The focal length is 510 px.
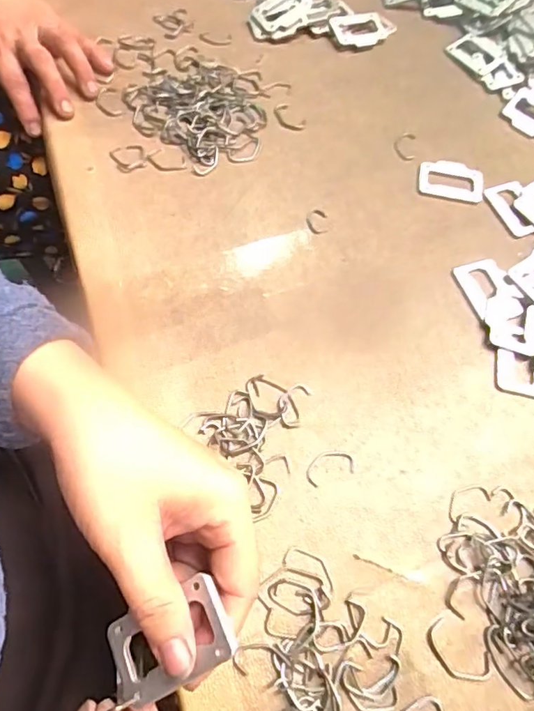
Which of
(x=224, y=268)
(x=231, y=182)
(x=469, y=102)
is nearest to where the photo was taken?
(x=224, y=268)

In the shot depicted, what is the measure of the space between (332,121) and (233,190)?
4.63 inches

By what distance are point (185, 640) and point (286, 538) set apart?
0.374ft

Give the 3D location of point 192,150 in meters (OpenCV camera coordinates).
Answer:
(-0.062, -0.169, 0.423)

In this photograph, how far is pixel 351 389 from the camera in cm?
34.4

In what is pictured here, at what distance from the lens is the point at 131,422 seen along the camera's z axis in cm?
21.7

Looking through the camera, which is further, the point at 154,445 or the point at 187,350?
the point at 187,350

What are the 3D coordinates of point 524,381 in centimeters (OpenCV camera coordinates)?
(17.7, 1.8, 35.4)

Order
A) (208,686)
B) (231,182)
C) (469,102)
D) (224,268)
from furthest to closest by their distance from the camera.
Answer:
(469,102), (231,182), (224,268), (208,686)

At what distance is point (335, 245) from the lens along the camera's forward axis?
15.52 inches

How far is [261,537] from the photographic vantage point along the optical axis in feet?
0.988

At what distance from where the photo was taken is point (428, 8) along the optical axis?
526 mm

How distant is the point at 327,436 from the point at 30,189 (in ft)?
1.159

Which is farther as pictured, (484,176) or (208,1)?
(208,1)

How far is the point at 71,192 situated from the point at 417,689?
39.8 cm

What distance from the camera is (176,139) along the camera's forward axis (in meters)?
0.426

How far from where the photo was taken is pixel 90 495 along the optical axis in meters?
0.198

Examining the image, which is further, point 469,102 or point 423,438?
point 469,102

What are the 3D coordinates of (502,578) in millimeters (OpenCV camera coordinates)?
(134, 127, 294)

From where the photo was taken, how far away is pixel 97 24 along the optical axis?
1.564 ft

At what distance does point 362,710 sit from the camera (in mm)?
265

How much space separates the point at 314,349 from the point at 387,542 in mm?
132

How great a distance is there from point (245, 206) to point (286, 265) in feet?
0.212
